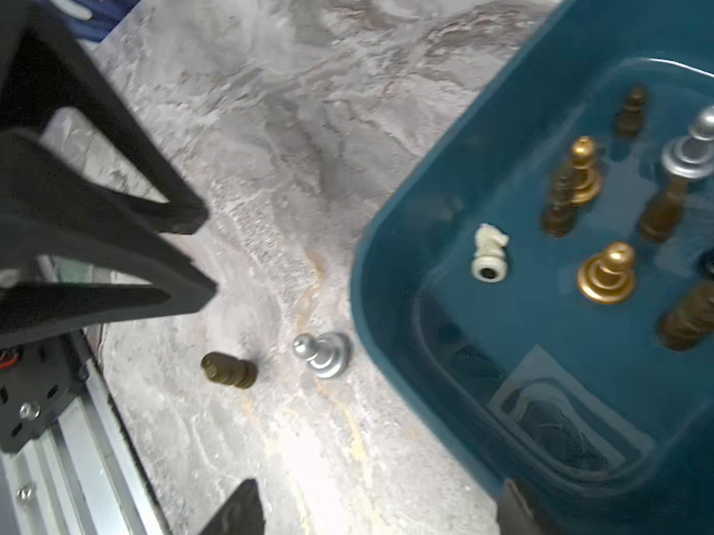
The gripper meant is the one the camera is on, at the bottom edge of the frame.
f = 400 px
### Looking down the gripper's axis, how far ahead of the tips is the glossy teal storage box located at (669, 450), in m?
~0.062 m

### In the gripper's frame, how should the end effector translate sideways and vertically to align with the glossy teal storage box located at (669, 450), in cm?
12.4 cm right, 5.4 cm down

